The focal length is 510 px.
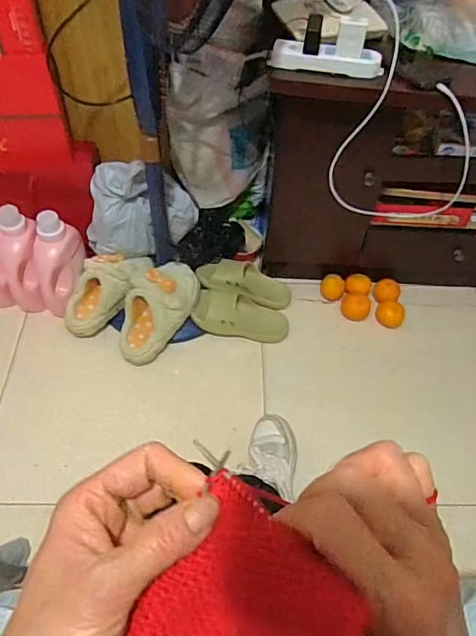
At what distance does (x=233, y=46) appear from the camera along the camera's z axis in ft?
3.197

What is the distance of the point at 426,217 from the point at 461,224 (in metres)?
0.089

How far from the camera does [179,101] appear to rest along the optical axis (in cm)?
104.7

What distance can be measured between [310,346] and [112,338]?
0.501m

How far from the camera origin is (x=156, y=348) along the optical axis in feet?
3.910

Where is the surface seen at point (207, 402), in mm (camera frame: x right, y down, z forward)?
(-71, 197, 1179)

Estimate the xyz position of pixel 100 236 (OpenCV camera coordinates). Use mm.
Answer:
(-323, -192, 1194)

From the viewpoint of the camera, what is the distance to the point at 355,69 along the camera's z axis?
0.867 m

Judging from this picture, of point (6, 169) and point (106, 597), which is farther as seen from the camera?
point (6, 169)

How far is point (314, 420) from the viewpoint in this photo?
3.693 ft

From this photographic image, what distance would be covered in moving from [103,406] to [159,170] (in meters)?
0.540

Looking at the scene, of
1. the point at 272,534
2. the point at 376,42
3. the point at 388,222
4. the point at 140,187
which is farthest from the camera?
the point at 388,222

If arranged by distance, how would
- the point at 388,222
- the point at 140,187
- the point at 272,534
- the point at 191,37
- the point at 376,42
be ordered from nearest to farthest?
the point at 272,534, the point at 191,37, the point at 376,42, the point at 140,187, the point at 388,222

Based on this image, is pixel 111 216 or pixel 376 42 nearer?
pixel 376 42

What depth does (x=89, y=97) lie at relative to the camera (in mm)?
1087

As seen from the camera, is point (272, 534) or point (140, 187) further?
point (140, 187)

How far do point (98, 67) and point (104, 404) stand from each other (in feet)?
2.370

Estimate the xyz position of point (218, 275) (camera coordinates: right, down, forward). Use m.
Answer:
(-0.048, -0.105, 1.259)

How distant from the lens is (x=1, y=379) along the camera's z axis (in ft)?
3.827

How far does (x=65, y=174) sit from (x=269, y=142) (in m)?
0.481

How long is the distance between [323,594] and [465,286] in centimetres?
135.0

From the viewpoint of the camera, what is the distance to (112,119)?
1.204 m

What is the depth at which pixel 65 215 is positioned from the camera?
120.9 centimetres
